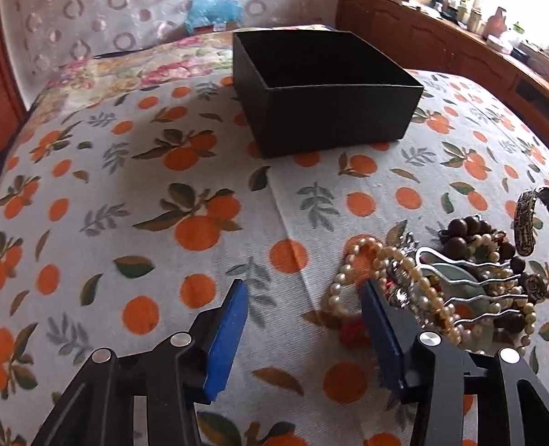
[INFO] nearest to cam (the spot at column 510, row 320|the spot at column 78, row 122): spot at column 510, row 320
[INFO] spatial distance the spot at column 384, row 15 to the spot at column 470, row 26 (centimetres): 56.9
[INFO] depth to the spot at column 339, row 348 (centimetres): 12.5
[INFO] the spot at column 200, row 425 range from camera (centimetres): 10.1
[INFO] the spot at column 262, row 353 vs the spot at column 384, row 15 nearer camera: spot at column 262, row 353
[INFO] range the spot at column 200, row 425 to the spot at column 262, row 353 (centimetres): 4.8
